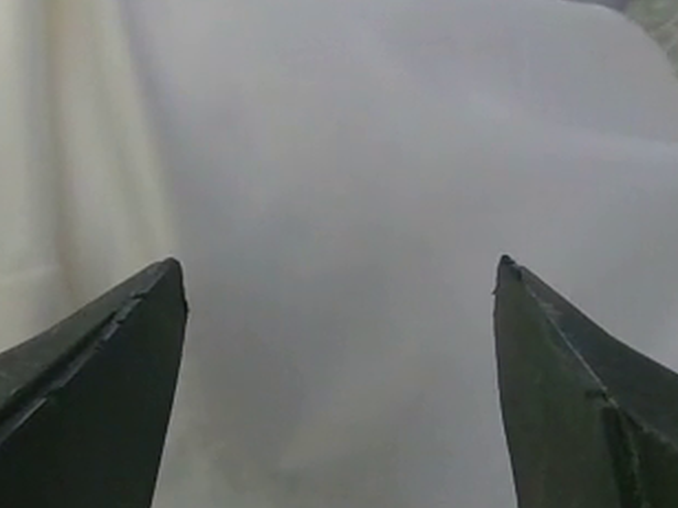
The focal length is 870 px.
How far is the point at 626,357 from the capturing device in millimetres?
99

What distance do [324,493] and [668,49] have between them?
68.0cm

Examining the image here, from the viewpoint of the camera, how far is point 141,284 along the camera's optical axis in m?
0.13

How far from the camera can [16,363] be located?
98mm

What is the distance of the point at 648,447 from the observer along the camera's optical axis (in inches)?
2.86

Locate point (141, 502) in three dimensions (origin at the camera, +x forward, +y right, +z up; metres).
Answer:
(0.124, -0.027, -0.034)

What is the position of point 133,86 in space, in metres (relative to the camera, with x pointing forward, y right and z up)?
(0.190, -0.045, 0.037)

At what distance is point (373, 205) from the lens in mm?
208

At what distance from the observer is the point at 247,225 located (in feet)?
0.65

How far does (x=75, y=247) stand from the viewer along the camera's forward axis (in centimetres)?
18.6

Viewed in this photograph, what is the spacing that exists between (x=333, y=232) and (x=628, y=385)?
12.0 cm

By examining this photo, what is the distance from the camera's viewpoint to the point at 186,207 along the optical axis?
0.19 meters

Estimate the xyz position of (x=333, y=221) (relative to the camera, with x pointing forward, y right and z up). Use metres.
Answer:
(0.205, -0.001, 0.008)

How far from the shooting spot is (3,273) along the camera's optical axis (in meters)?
0.18
